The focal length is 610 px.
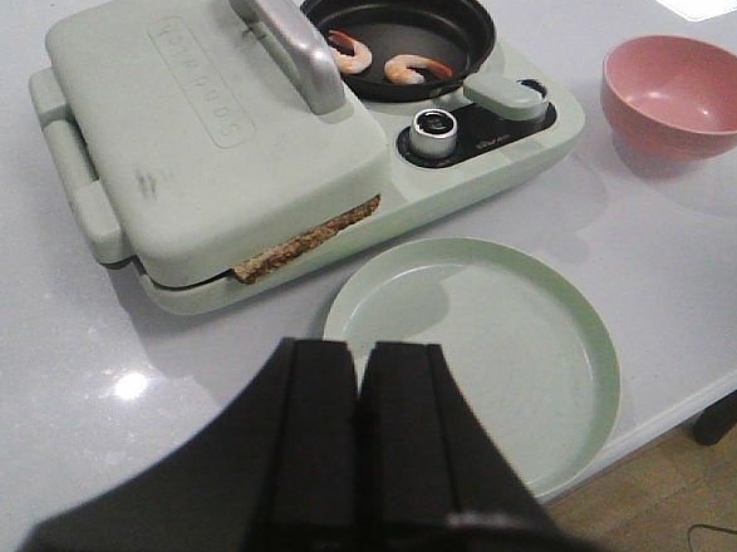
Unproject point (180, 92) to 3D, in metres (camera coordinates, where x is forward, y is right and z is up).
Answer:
(0.397, -0.123, 0.120)

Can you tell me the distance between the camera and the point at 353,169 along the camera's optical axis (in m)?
0.362

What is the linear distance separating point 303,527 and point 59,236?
45.1 cm

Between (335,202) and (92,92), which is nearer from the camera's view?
(335,202)

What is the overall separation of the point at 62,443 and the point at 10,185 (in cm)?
23.4

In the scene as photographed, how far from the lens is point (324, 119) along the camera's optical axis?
14.84 inches

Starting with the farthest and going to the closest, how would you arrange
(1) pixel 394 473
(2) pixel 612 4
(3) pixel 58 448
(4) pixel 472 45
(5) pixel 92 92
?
1. (2) pixel 612 4
2. (4) pixel 472 45
3. (5) pixel 92 92
4. (3) pixel 58 448
5. (1) pixel 394 473

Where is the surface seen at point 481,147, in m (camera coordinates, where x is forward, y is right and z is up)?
(0.443, 0.082, 0.093)

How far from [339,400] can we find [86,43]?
427 mm

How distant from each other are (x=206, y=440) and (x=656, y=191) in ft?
1.668

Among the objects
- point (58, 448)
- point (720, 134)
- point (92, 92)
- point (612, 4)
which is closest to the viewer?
point (58, 448)

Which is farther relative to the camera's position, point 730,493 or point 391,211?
point 730,493

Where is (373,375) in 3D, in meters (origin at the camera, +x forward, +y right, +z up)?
(0.104, 0.001, -0.017)

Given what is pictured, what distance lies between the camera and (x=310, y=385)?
0.100 metres

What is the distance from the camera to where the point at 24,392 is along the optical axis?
38.7 centimetres

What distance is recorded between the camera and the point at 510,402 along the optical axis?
388mm

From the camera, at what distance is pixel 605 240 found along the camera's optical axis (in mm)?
477

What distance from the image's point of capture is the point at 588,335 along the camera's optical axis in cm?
41.1

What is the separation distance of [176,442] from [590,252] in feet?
1.051

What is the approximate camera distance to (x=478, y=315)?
423 mm

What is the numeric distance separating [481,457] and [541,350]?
0.341 meters

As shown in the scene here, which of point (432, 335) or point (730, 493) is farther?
point (730, 493)

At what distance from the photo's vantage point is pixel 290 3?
38.2cm
